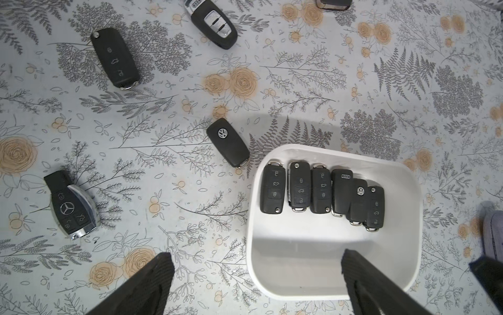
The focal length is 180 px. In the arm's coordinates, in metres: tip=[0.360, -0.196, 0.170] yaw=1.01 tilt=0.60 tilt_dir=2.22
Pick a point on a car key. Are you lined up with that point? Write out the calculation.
Car key: pixel (320, 174)
Where the gripper would land if it went straight down: (227, 207)
Error right in the image ≈ 0.137 m
Error up in the image ≈ 0.043 m
Image right, in the arm's axes = (cos(yaw), sin(yaw)) = (cos(1.01), sin(1.01)) = (0.532, 0.847)
Image up, in the arm's axes = (-sin(yaw), cos(yaw)) = (-0.847, 0.532)
Move = error right × image right + error up × image up = 0.137 × (0.532, 0.847) + 0.043 × (-0.847, 0.532) = (0.036, 0.139) m
New position = tip + move = (0.360, -0.196) + (0.036, 0.139) = (0.396, -0.057) m
Distance to move = √(0.036² + 0.139²) = 0.144 m
Lined up (within 0.02 m)? 0.144 ≥ 0.02, so no
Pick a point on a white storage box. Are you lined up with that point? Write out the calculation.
White storage box: pixel (297, 244)
Where the gripper would land if it went straight down: (227, 207)
Error right in the image ≈ 0.106 m
Error up in the image ≈ -0.055 m
Image right, in the arm's axes = (cos(yaw), sin(yaw)) = (cos(1.01), sin(1.01)) = (0.532, 0.847)
Image up, in the arm's axes = (-sin(yaw), cos(yaw)) = (-0.847, 0.532)
Move = error right × image right + error up × image up = 0.106 × (0.532, 0.847) + (-0.055) × (-0.847, 0.532) = (0.103, 0.061) m
New position = tip + move = (0.360, -0.196) + (0.103, 0.061) = (0.463, -0.135) m
Distance to move = √(0.103² + 0.061²) = 0.120 m
Lined up (within 0.02 m)? 0.120 ≥ 0.02, so no
